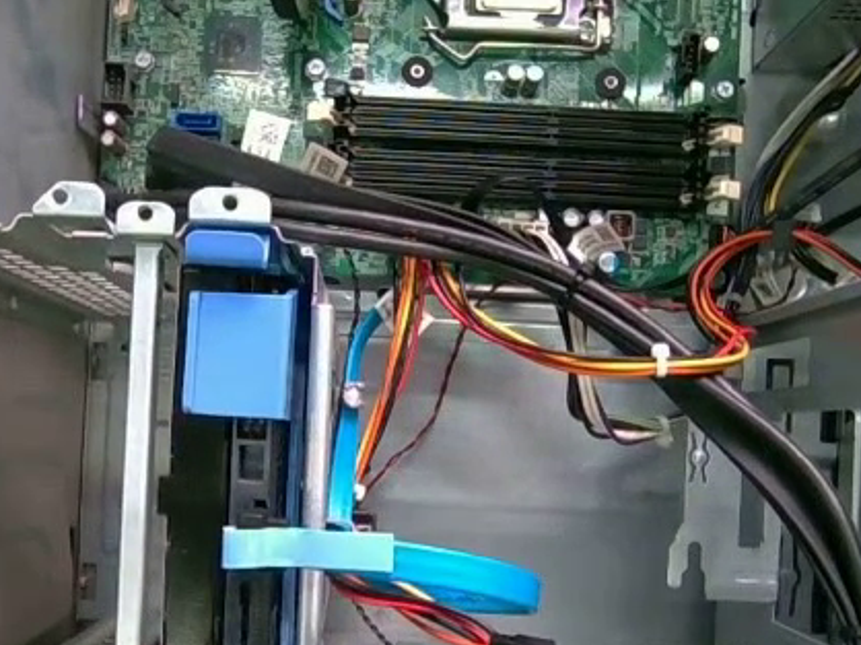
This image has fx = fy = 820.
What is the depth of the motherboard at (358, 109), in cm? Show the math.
Actual size ~ 24.3 cm
Endpoints: (104, 109), (738, 109)
Apparent size = 738 - 104 = 634 px
Distance = focal length * actual size / apparent size = 820 * 24.3 / 634 = 31.4 cm
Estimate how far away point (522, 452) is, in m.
0.33
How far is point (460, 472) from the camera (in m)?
0.33
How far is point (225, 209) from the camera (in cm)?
17.2
